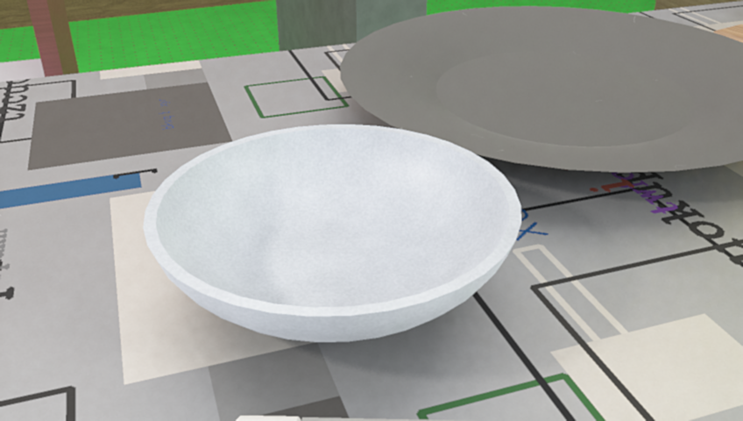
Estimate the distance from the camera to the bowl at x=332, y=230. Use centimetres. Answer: 22.0 cm.
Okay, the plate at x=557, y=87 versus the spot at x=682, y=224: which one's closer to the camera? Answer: The spot at x=682, y=224.
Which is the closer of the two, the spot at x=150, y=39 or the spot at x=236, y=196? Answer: The spot at x=236, y=196.
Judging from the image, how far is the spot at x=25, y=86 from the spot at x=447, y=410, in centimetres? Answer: 25.9 cm.
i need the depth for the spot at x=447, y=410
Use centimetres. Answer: 16.4 cm.
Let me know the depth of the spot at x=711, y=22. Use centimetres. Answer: 41.3 cm.
